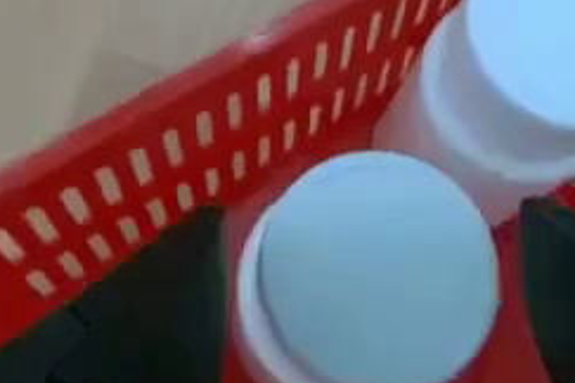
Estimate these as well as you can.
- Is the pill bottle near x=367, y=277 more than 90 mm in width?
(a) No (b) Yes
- a
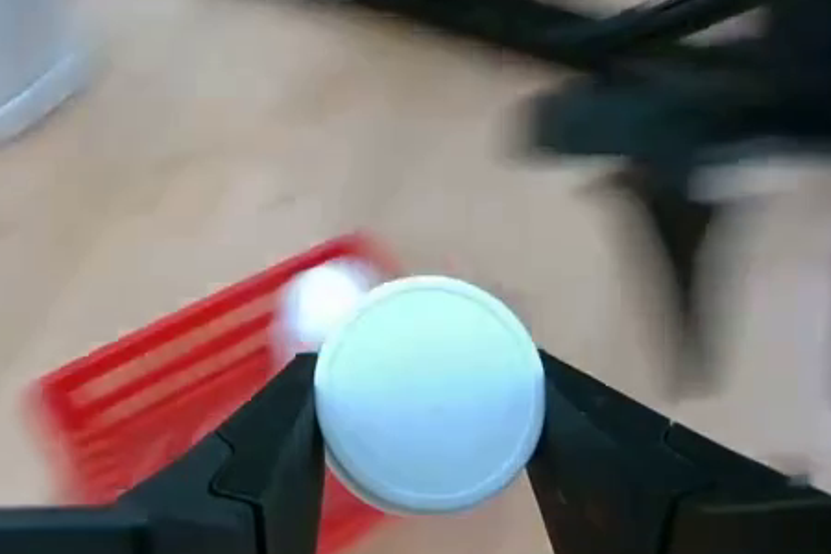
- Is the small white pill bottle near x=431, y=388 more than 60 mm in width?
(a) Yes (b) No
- b
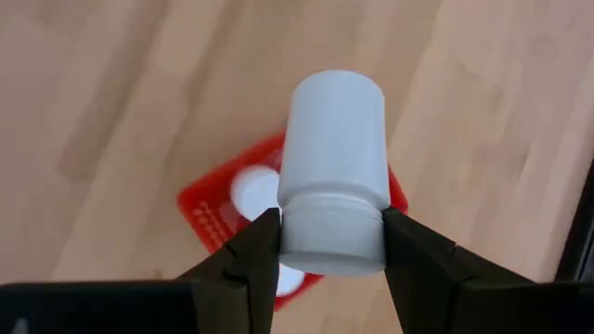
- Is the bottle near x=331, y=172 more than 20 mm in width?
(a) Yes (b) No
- a
